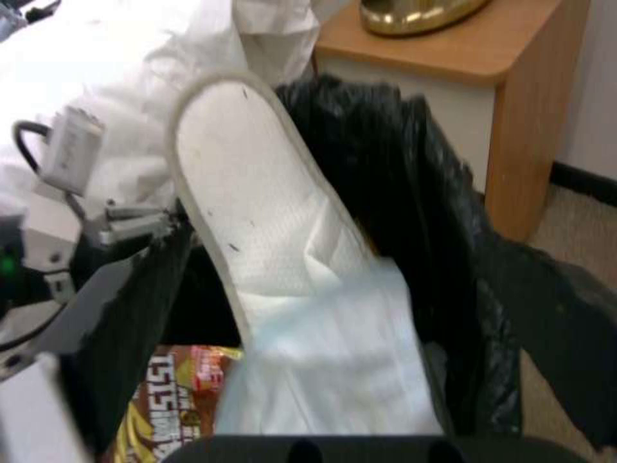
Operator: Could you estimate how far point 196,17 is from the camera?
Robot: About 0.504 metres from the camera.
Operator: I need to know which of point 538,123 and point 167,414 is farther from the camera.
Robot: Point 538,123 is the farther one.
Operator: Are the camera and point 511,64 less than 0.2 metres apart? Write 1 for yes and 0 for no.
Robot: 0
Operator: What's the front-to-back distance from point 150,442 to point 105,78, relative to the camera?
Robot: About 0.315 metres.
Operator: For this image, is point 18,164 less than 1 metre away from the camera? Write 1 for yes and 0 for no.
Robot: 1
Operator: Between point 150,442 and point 511,64, how far is it?
Robot: approx 0.487 metres
